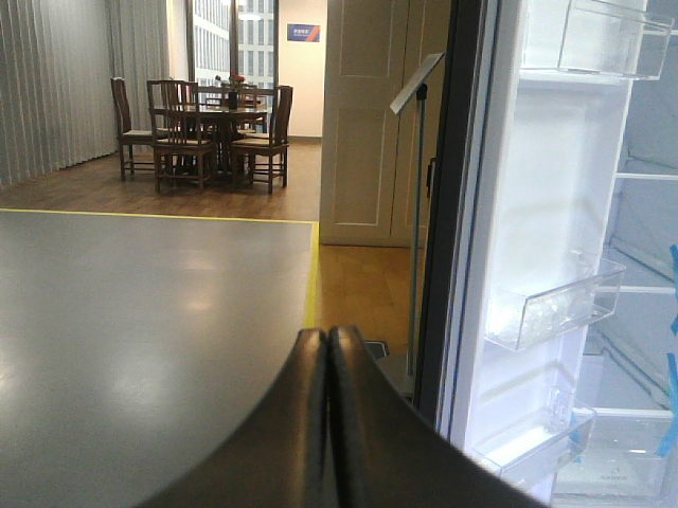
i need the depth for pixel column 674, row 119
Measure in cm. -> 125.5 centimetres
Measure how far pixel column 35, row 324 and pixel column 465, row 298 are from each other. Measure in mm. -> 2153 millimetres
